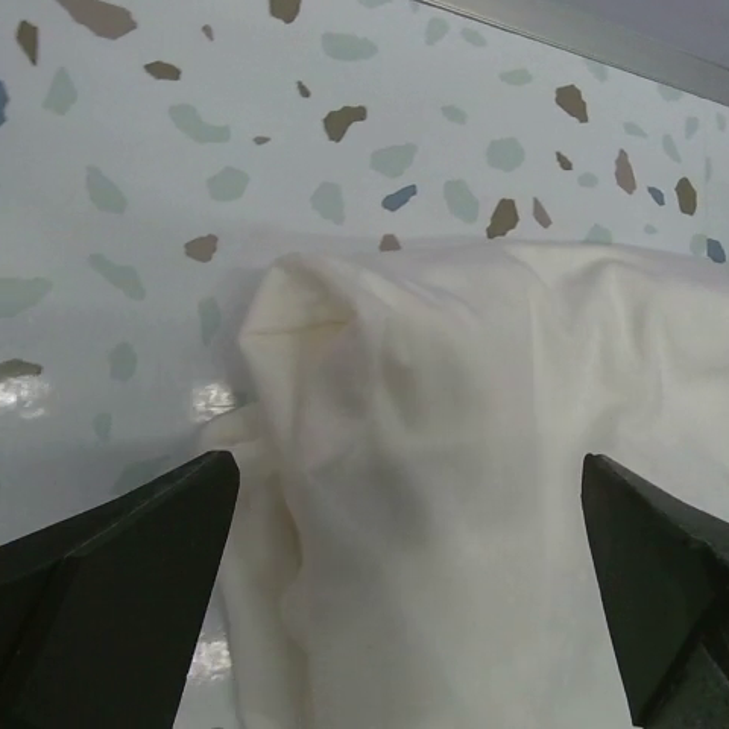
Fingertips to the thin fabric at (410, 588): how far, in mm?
About 54 millimetres from the thin fabric at (410, 588).
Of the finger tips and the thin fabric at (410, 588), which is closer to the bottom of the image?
The thin fabric at (410, 588) is closer to the bottom edge than the finger tips.
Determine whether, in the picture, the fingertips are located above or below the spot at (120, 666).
The fingertips appear above the spot at (120, 666) in the picture.
